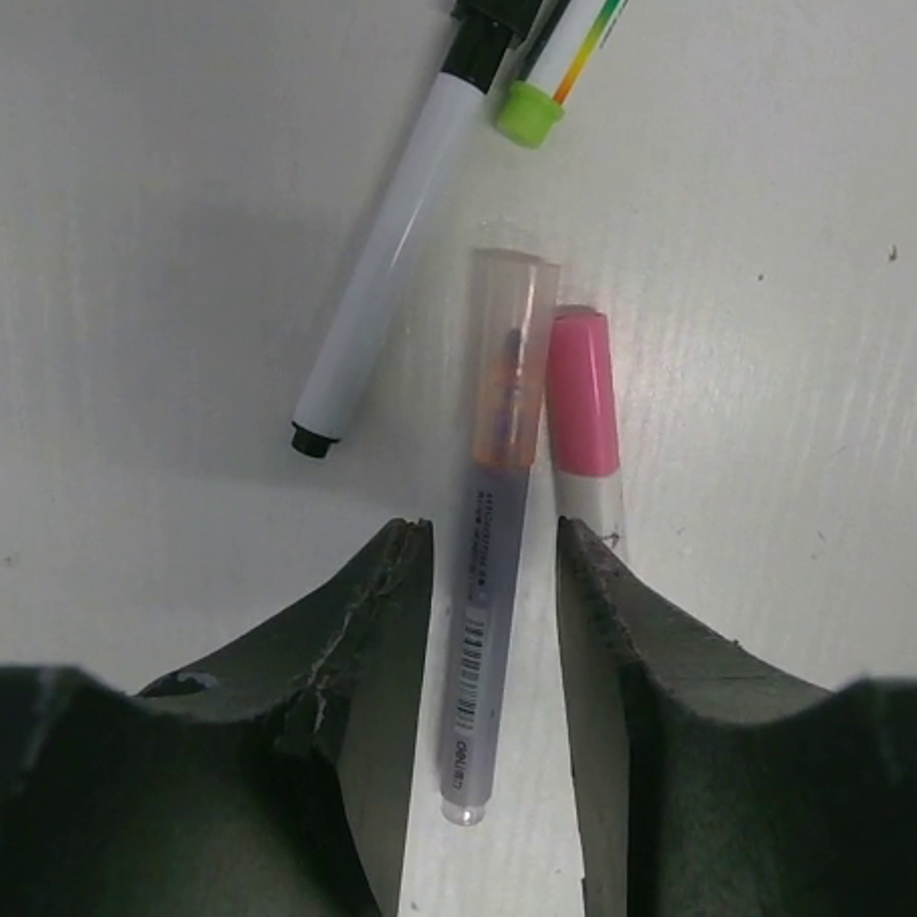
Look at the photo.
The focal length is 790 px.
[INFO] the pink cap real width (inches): 0.5
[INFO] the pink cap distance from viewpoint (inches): 5.9
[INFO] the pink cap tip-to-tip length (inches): 1.3
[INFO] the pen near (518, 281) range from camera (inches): 5.9
